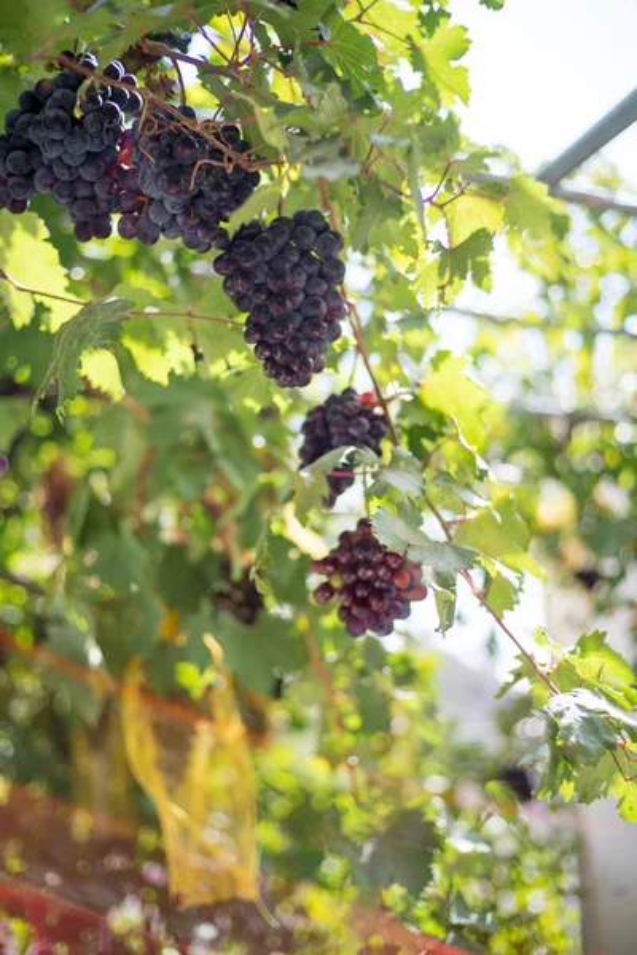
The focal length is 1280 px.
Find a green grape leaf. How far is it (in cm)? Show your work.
Position in the image: (78, 341)
Edges: (39, 400), (113, 300)
Apparent size = sqrt((113 - 39)^2 + (400 - 300)^2) = 124 px
Actual size ≈ 11.4 cm
Depth = focal length * actual size / apparent size = 1280 * 11.4 / 124 = 117.7 cm
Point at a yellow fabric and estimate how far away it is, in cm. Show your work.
Position in the image: (196, 788)
Edges: (139, 661), (228, 896)
Apparent size = sqrt((228 - 139)^2 + (896 - 661)^2) = 251 px
Actual size ≈ 38.4 cm
Depth = focal length * actual size / apparent size = 1280 * 38.4 / 251 = 195.8 cm
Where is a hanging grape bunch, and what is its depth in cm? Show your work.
Position in the image: (287, 292)
Edges: (279, 217), (297, 385)
Apparent size = sqrt((297 - 279)^2 + (385 - 217)^2) = 169 px
Actual size ≈ 15.3 cm
Depth = focal length * actual size / apparent size = 1280 * 15.3 / 169 = 115.9 cm
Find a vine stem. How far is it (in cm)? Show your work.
Position in the image: (395, 441)
Edges: (319, 183), (553, 689)
Apparent size = sqrt((553 - 319)^2 + (689 - 183)^2) = 557 px
Actual size ≈ 55.0 cm
Depth = focal length * actual size / apparent size = 1280 * 55.0 / 557 = 126.4 cm
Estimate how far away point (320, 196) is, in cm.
122.7
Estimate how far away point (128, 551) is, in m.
1.839
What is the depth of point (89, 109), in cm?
112.3
